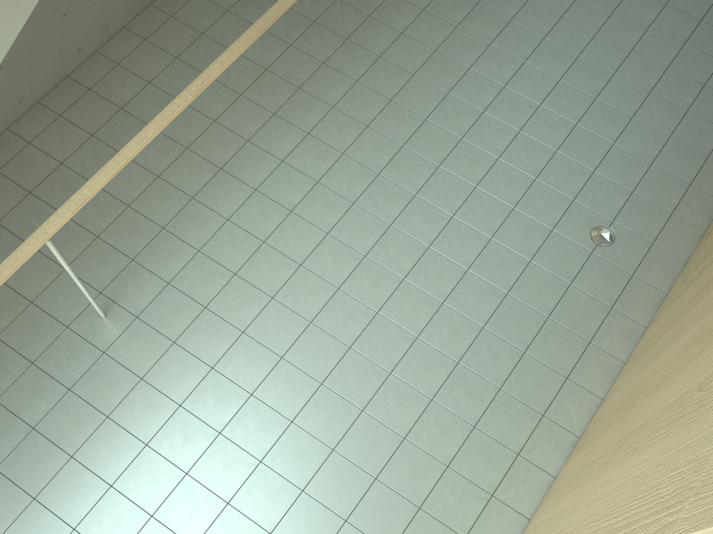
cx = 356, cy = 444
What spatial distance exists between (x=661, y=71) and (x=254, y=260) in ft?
12.0

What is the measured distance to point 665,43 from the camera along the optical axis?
4.86 meters

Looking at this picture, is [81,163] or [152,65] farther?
[152,65]

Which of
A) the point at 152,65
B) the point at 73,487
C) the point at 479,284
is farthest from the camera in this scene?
the point at 152,65

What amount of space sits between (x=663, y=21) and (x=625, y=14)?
0.31 meters

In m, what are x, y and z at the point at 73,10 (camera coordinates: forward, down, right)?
(4.35, -3.19, -2.08)

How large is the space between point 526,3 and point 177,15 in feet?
9.49

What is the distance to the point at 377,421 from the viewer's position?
377cm

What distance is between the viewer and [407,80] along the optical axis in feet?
15.3

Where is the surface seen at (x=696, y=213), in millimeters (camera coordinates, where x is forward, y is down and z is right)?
(4333, -1692, 2491)

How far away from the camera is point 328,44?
15.6ft

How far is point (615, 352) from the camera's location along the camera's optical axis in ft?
13.0

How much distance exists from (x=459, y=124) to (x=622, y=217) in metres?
1.42

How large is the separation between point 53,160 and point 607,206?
4079 mm

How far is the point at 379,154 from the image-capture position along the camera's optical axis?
4433mm

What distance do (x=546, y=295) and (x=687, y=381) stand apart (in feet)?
6.51

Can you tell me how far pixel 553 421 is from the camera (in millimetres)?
3797

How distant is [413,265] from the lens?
13.6 ft

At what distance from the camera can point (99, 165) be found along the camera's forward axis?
14.2 feet

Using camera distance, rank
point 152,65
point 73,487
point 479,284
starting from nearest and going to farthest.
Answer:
point 73,487, point 479,284, point 152,65

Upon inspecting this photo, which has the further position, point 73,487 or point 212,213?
point 212,213

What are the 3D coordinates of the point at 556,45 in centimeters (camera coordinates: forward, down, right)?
(482, -325, 163)

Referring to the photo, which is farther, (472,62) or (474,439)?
(472,62)
